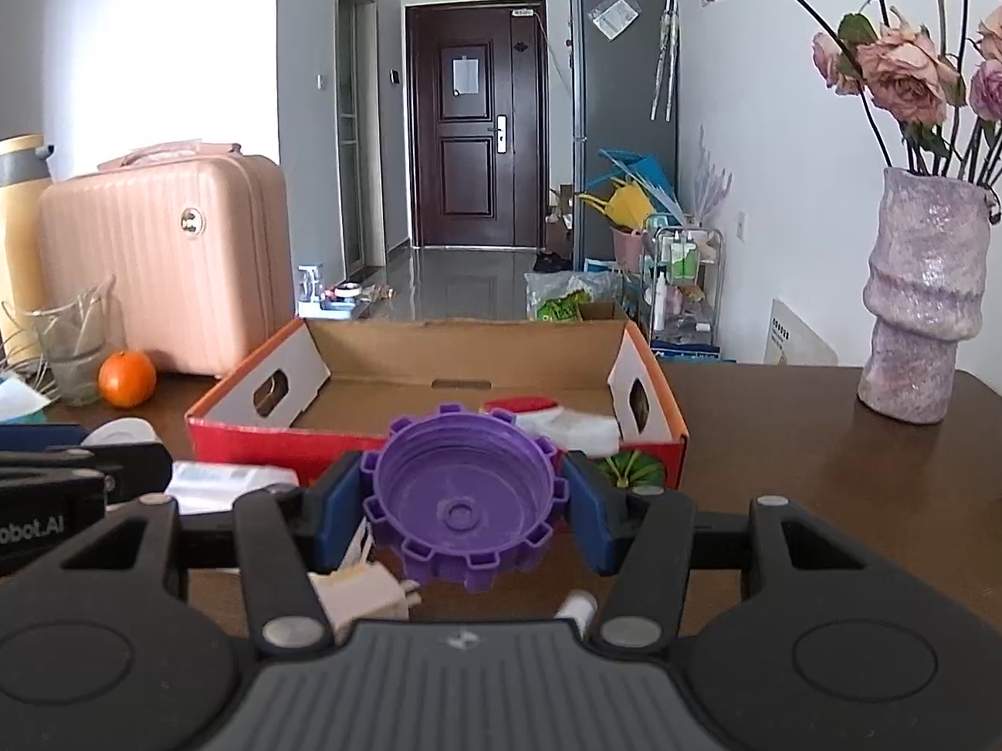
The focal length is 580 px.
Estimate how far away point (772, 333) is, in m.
1.361
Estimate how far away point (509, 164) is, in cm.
459.3
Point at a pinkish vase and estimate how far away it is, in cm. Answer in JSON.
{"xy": [928, 260], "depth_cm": 38.7}
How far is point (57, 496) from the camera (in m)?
0.094
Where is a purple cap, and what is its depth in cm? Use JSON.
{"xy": [469, 493], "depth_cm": 13.6}
